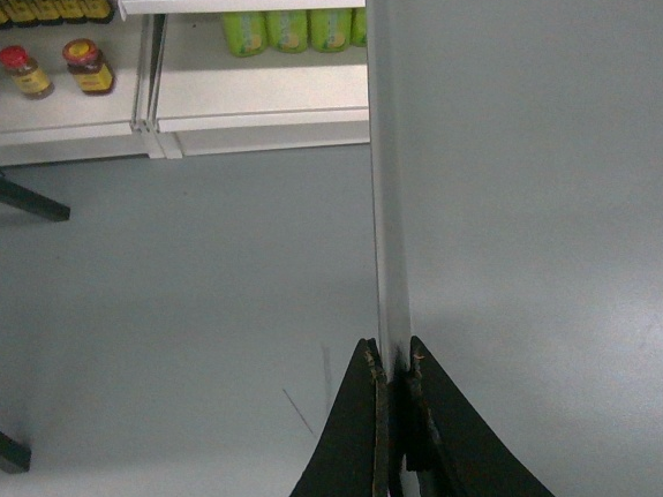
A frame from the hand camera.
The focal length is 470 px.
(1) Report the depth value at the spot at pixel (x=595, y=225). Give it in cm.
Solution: 11 cm
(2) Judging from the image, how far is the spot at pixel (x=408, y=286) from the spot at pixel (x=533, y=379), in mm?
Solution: 43 mm
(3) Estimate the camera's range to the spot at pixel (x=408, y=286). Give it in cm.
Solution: 13 cm
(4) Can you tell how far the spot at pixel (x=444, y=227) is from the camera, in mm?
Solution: 113 mm
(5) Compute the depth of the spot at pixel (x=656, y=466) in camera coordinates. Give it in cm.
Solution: 10 cm
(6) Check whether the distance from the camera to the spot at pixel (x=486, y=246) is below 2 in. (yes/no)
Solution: no
